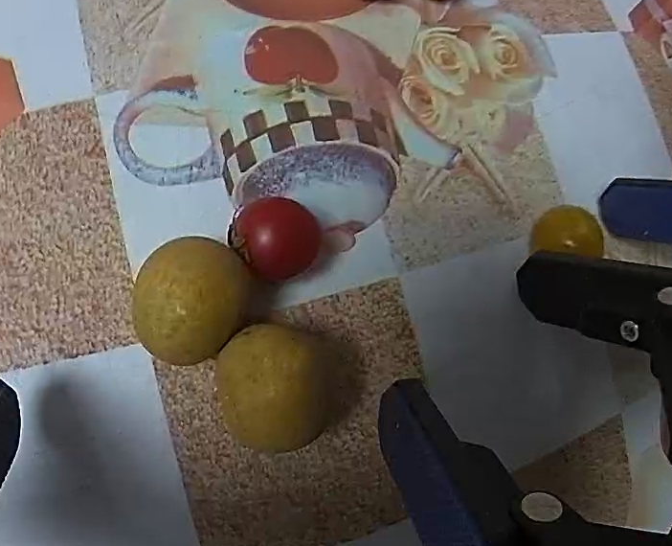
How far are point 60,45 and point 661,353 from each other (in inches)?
6.42

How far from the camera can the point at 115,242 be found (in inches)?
5.28

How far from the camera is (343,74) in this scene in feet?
0.53

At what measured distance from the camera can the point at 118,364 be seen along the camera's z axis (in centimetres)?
13.0

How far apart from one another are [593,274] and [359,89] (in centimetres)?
8.1

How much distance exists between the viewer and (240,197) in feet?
0.48

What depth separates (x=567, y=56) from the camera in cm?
19.4

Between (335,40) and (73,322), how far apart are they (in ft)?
0.35

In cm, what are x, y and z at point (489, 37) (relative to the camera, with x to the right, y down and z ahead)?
(5.4, -7.6, 18.3)

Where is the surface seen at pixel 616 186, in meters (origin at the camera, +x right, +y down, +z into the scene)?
(0.091, -0.025, 0.174)

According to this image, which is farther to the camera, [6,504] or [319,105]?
[319,105]

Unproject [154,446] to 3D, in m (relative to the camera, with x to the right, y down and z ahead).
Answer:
(-0.041, 0.041, 0.129)

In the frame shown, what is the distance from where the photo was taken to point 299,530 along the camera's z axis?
0.14 m

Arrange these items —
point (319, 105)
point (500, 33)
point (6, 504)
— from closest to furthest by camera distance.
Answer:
point (6, 504), point (319, 105), point (500, 33)

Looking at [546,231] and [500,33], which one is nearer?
[546,231]

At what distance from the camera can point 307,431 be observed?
12.1 cm

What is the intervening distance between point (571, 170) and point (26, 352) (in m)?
0.17

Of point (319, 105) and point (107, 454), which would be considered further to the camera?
point (319, 105)

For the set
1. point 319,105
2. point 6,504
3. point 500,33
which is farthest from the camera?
point 500,33

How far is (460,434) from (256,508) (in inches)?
2.27

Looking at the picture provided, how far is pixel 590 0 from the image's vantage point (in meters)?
0.21

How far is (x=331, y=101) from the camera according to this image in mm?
159

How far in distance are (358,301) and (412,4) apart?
9.8cm
